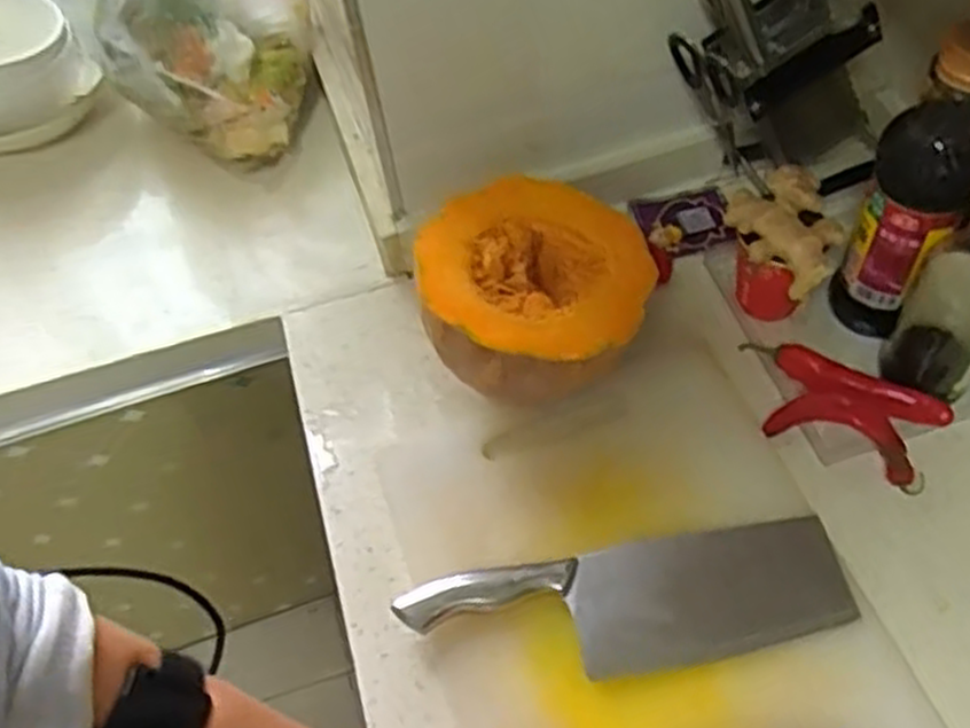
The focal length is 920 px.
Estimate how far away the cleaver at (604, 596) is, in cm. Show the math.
Endpoints: (414, 632), (835, 552)
Real size ≈ 28.6 cm
Size in pixels = √((835 − 414)² + (632 − 552)²) = 429 px
Depth = focal length × real size / size in pixels = 920 × 28.6 / 429 = 61.3 cm
